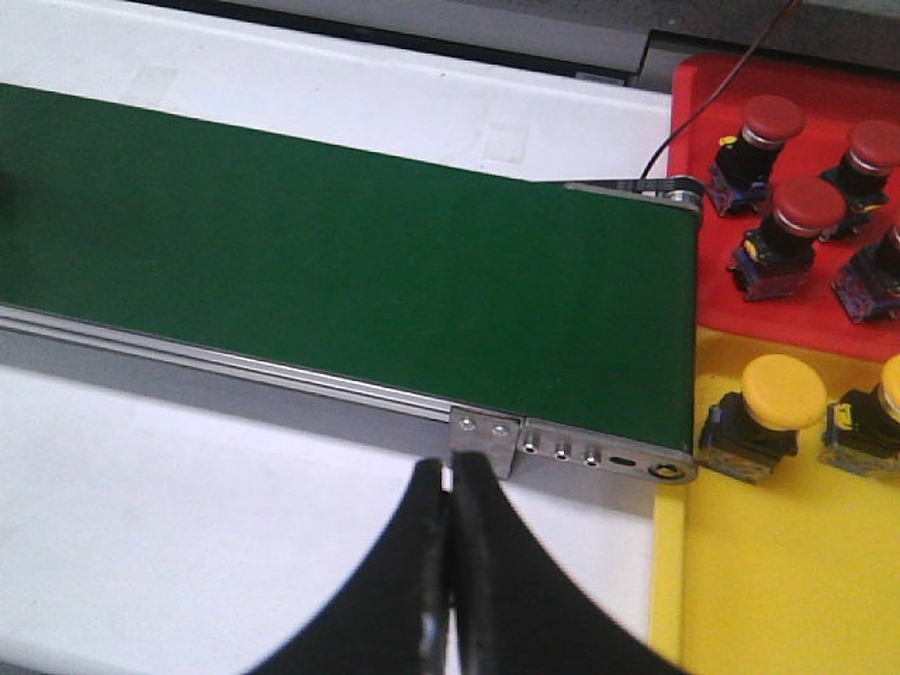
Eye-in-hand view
Query: To put the red button at (774, 118) dead centre, is aiming the camera a bit more to the left the correct fix?
Result: No
Query: Treating the picture as a map oriented with north at the top, which is further south: the red button at (774, 118) or the yellow button at (782, 390)?
Result: The yellow button
Query: In the camera's view, which way, left or right, should the yellow button at (782, 390) be pushed to move it away from the gripper?
Result: Right
Query: If you scatter-plot the objects' pixel coordinates on matplotlib's default y-up axes without inverting them, which of the yellow button at (782, 390) or the red button at (774, 118) is plotted higher?
Result: The yellow button
